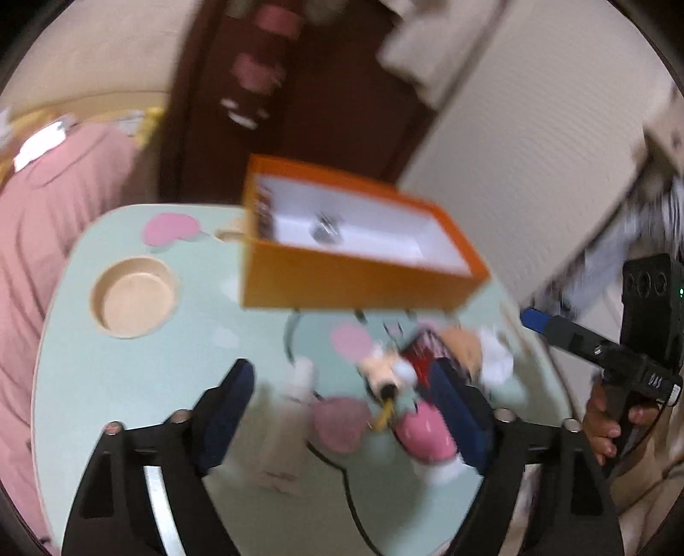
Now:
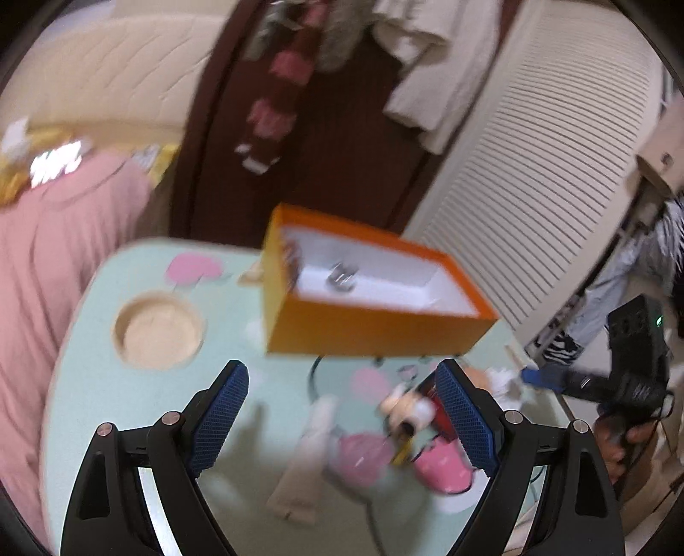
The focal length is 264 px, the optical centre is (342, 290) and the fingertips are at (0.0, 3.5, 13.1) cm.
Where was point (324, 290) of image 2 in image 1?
[306, 243]
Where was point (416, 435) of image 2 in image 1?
[398, 398]
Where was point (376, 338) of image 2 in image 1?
[359, 291]
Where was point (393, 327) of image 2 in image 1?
[379, 281]
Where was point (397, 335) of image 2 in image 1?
[382, 288]
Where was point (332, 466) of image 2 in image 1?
[311, 432]
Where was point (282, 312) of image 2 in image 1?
[259, 267]
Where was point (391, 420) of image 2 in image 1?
[373, 382]
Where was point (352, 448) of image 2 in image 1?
[331, 413]
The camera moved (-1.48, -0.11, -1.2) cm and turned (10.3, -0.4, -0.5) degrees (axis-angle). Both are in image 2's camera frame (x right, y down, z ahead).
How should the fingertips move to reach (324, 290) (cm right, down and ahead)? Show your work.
In image 1: (306, 243)
Lens distortion: too large to triangulate
Depth ≈ 28.1 cm
Right of the camera = (x − centre x) × depth ÷ focal length = (324 − 342) × 28.1 ÷ 264 = -1.9 cm
Down from the camera = (y − centre y) × depth ÷ focal length = (290 − 290) × 28.1 ÷ 264 = 0.0 cm
Offset = (right, down, depth) − fingertips = (-1.9, 0.0, 28.1) − (0.0, 3.5, 13.1) = (-1.9, -3.5, 15.0) cm
Between the fingers? no
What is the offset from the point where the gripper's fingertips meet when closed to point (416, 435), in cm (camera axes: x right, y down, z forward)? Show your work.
In image 1: (398, 398)
Lens distortion: too large to triangulate
Depth ≈ 18.4 cm
Right of the camera ≈ 6.0 cm
Down from the camera ≈ 11.7 cm
Offset = (right, down, depth) − fingertips = (6.0, 11.7, 18.4) − (0.0, 3.5, 13.1) = (6.0, 8.2, 5.3) cm
Between the fingers? no
